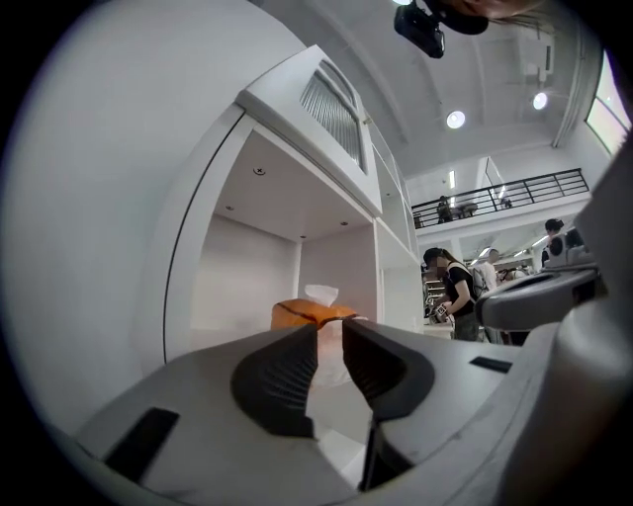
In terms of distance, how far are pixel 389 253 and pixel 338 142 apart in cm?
43.3

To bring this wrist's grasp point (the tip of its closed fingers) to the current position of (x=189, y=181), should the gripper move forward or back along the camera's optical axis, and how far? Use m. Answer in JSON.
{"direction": "back", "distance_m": 0.039}

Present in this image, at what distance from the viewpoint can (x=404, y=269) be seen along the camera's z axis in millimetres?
827

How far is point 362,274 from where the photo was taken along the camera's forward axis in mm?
275

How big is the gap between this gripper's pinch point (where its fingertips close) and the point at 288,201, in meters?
0.18

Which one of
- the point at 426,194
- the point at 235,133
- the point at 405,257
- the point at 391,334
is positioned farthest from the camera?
the point at 426,194

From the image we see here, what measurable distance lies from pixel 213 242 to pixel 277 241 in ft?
0.51

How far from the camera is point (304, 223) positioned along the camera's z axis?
296mm

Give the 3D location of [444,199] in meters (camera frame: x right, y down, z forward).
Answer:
(2.804, -1.203, 2.658)

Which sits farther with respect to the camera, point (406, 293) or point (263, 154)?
point (406, 293)

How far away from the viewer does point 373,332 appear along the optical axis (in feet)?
0.26

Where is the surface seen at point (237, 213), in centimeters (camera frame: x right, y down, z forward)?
(-15.4, -7.4, 25.8)

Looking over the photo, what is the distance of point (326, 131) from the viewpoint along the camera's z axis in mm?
174

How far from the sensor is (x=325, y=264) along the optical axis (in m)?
0.34

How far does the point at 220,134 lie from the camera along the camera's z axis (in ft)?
0.28

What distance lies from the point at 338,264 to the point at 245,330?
9.80 inches

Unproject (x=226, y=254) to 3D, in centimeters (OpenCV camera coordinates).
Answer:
(-19.0, 0.4, 27.9)

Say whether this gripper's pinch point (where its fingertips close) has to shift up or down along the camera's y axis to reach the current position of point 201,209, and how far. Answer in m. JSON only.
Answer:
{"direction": "up", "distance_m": 0.081}

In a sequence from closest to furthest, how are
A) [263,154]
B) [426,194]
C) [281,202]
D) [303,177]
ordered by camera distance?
[263,154]
[303,177]
[281,202]
[426,194]

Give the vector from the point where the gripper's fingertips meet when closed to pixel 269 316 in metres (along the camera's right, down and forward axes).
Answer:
(-0.126, 0.099, 0.219)

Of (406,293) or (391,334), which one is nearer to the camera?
(391,334)

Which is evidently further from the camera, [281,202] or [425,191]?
[425,191]

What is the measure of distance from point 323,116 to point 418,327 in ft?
3.27

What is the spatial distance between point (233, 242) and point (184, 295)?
255mm

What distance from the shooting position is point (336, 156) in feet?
0.59

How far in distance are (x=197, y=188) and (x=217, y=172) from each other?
0.064 ft

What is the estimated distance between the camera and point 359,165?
0.858 feet
